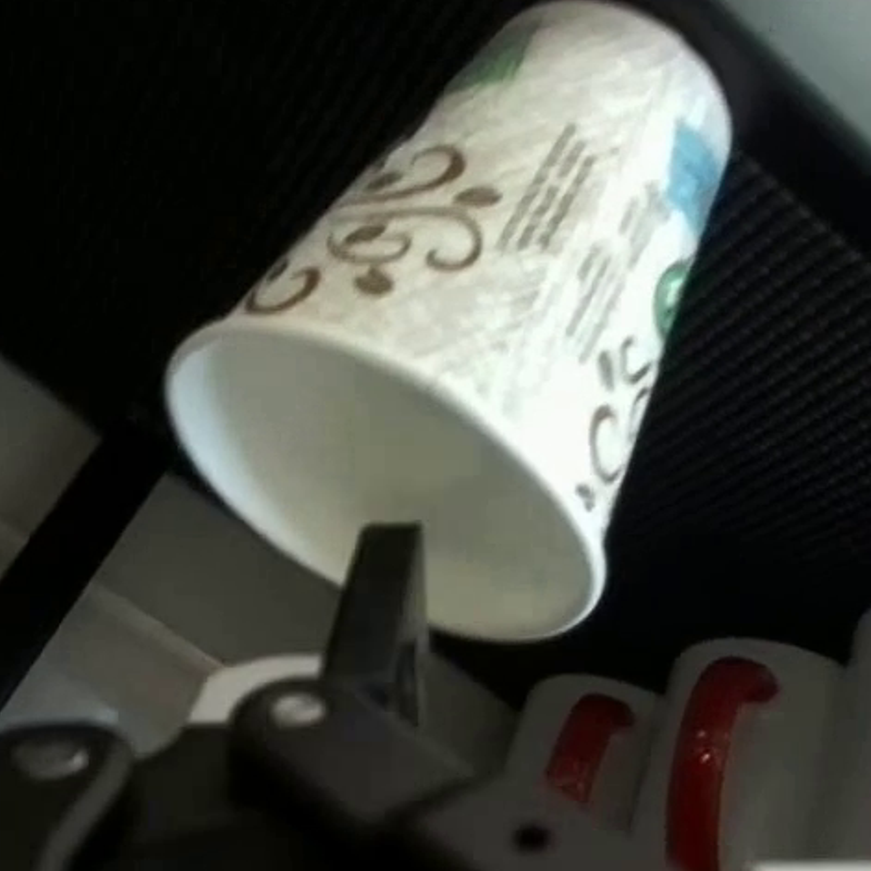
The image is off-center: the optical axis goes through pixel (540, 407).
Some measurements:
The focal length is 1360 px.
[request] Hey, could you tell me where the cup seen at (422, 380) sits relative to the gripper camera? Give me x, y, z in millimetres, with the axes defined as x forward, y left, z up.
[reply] (215, 19, 5)
